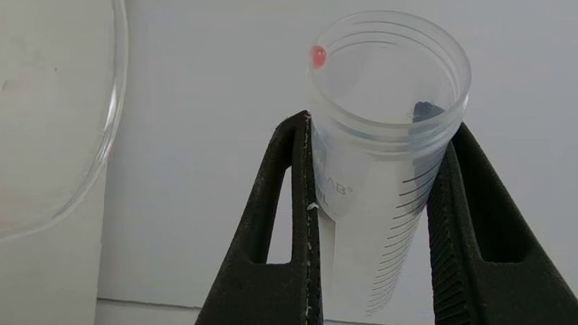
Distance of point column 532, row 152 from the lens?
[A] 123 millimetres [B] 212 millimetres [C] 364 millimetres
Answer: C
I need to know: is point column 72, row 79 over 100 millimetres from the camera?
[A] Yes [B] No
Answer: A
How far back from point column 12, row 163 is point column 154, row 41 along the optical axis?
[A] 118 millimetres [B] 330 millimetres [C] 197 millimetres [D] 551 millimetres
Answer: A
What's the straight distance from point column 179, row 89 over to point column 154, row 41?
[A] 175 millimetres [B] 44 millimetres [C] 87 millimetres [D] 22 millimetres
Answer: B
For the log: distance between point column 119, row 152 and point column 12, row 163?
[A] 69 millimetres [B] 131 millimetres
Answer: B
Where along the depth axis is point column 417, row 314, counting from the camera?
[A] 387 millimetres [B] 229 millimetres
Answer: A
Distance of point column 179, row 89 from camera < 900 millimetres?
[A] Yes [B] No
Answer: A
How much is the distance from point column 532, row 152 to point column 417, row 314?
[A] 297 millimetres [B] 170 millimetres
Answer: B
